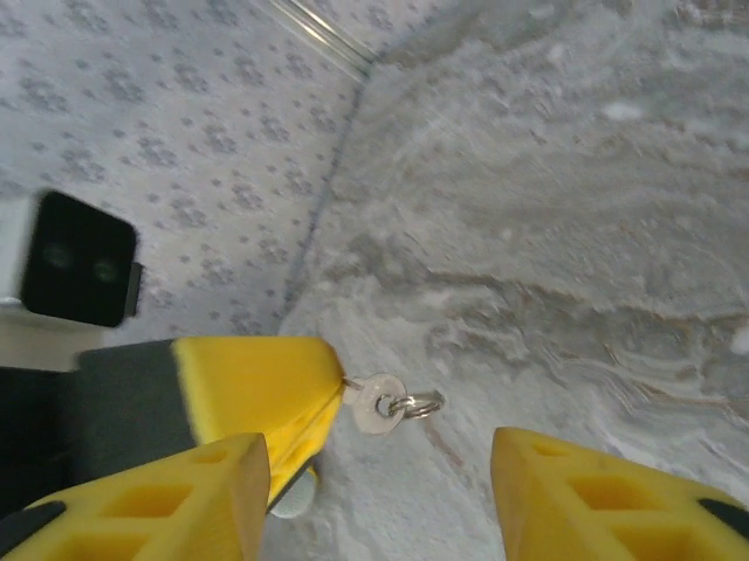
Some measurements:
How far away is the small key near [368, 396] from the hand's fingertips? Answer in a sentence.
The small key near [368, 396] lies roughly 2.5 cm from the fingertips.
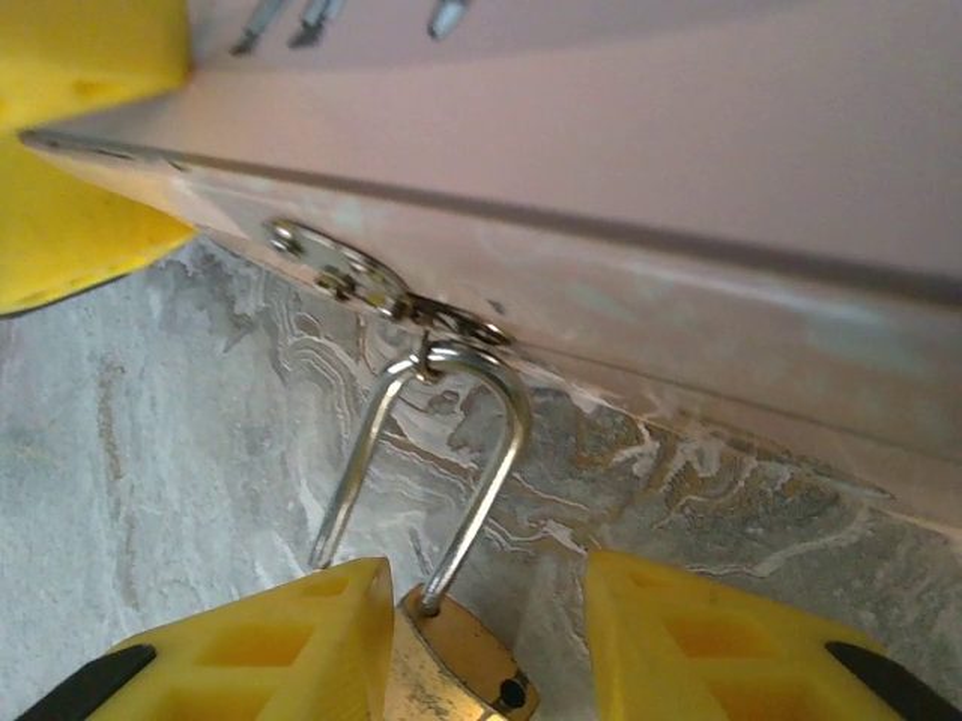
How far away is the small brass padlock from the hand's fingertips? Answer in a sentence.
The small brass padlock lies roughly 2.3 cm from the fingertips.
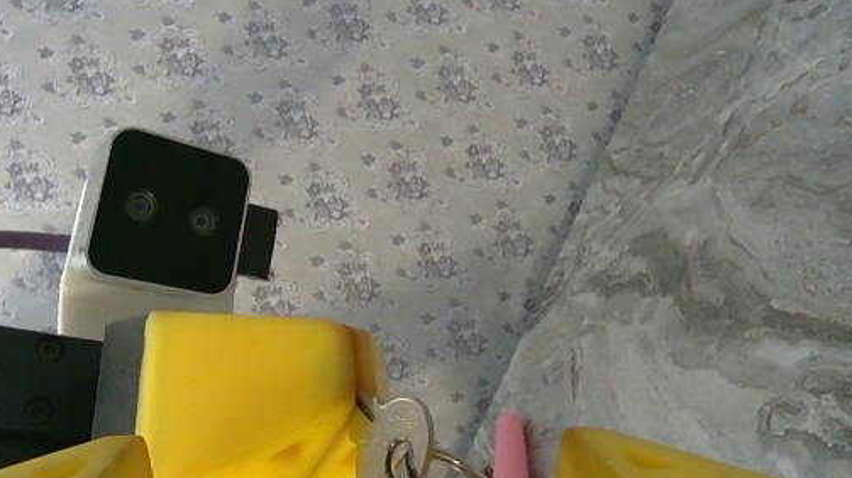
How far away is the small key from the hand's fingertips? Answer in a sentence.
The small key lies roughly 1.3 cm from the fingertips.
